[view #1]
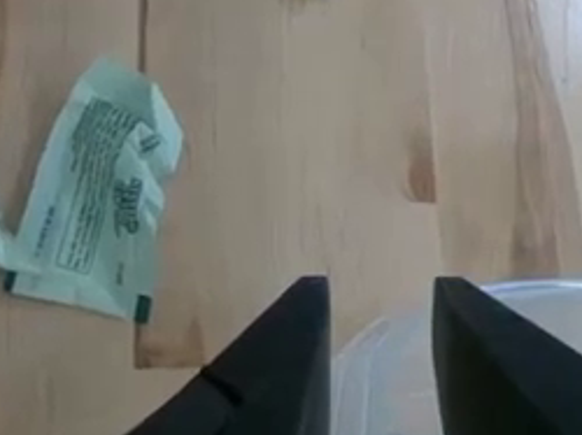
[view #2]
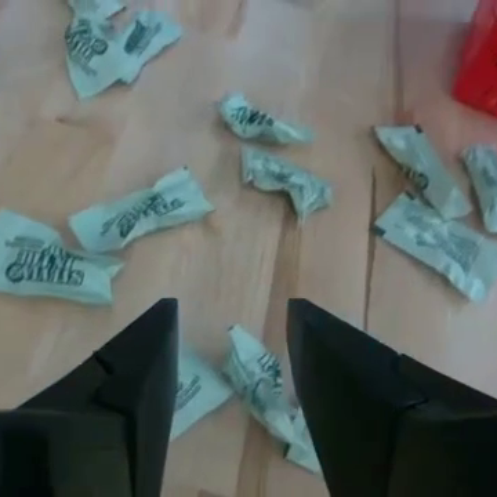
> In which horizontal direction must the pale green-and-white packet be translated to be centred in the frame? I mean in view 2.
Left.
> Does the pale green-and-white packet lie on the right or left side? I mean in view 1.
Left.
